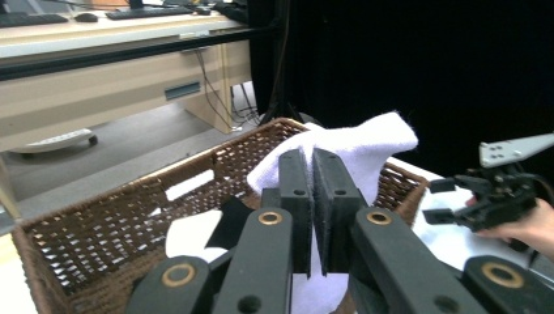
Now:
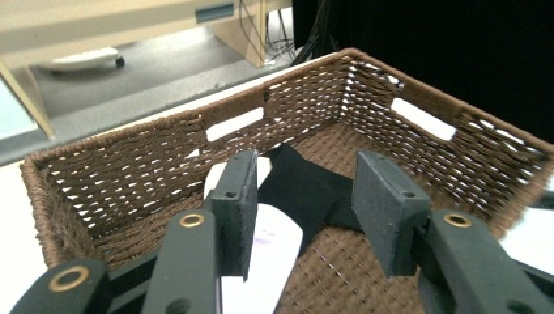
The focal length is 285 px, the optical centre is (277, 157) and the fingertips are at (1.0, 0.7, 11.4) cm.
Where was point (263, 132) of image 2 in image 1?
[215, 190]
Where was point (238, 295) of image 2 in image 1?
out of view
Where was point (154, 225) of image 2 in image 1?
[122, 277]
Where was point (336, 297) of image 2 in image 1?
out of view
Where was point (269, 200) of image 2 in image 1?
[219, 244]
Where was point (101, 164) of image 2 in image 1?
[77, 226]
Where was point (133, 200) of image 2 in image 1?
[104, 257]
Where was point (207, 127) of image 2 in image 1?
[166, 189]
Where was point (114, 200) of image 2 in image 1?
[87, 258]
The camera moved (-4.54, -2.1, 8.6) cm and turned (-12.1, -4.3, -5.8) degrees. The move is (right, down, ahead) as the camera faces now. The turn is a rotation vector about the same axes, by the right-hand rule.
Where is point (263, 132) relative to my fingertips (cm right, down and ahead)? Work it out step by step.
Same point in image 1: (215, 190)
Lens distortion: small
Corrected for the turn = (215, 190) rotated by (12.1, 4.3, 5.8) degrees = (237, 124)
Shift in x = 237 − 263 = -26 px
Pixels from centre = 237 − 277 = -40 px
Depth = (focal length × move right − pixels from centre × move ahead) ÷ shift = (285 × (-4.54) − (-40) × 8.6) ÷ (-26) = (-1293.9 − (-344)) ÷ (-26) = -949.9 ÷ (-26) = 36.5 cm
Right of the camera = (x − centre x) × depth ÷ focal length = (263 − 277) × 36.5 ÷ 285 = -1.8 cm
Down from the camera = (y − centre y) × depth ÷ focal length = (132 − 157) × 36.5 ÷ 285 = -3.2 cm
From the fingertips = (right, down, depth) − fingertips = (-1.8, -3.2, 36.5) − (1.0, 0.7, 11.4) = (-2.8, -3.9, 25.1) cm
Between the fingers? no
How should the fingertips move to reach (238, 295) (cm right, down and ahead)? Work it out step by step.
Same point in image 1: out of view, so can't triangulate
Depth ≈ 25.6 cm
Right of the camera = (x − centre x) × depth ÷ focal length = (238 − 277) × 25.6 ÷ 285 = -3.5 cm
Down from the camera = (y − centre y) × depth ÷ focal length = (295 − 157) × 25.6 ÷ 285 = 12.4 cm
From the fingertips = (right, down, depth) − fingertips = (-3.5, 12.4, 25.6) − (1.0, 0.7, 11.4) = (-4.5, 11.7, 14.2) cm
Between the fingers? no
